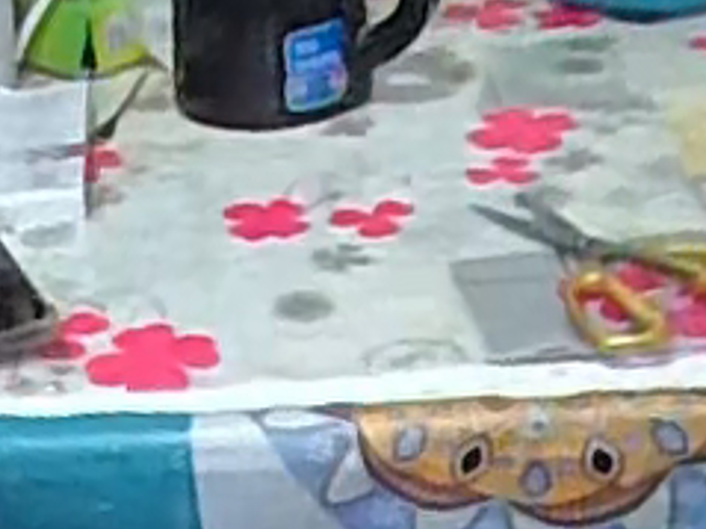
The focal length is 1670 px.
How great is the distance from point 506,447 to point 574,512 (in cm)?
4.9

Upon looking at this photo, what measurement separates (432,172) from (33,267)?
24.4cm

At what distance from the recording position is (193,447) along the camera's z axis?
2.533 feet

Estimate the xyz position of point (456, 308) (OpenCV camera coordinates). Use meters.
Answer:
(0.049, 0.022, 0.837)

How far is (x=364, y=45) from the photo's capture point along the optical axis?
107.9 centimetres

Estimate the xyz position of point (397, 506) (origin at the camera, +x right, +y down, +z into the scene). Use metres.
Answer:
(0.021, 0.114, 0.791)

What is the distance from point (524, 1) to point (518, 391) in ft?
1.74

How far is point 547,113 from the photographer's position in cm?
107.0

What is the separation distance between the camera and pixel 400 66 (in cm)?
112.5

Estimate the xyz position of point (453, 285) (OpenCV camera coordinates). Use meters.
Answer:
(0.049, 0.011, 0.857)

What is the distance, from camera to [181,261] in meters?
0.90

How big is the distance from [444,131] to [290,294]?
22.7 cm

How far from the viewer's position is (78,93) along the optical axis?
1109mm

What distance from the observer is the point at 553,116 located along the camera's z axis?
1.07 metres

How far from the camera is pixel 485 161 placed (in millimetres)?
1019

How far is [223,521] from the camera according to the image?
79.4 centimetres
